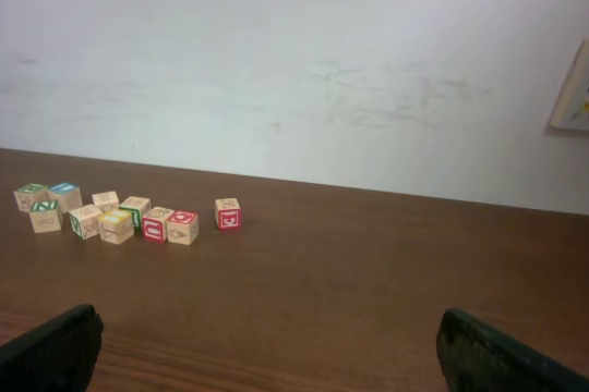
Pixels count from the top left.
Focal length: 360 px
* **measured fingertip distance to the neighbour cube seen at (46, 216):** 44.2cm.
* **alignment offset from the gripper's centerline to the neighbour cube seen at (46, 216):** Left 27.9cm / down 13.6cm.
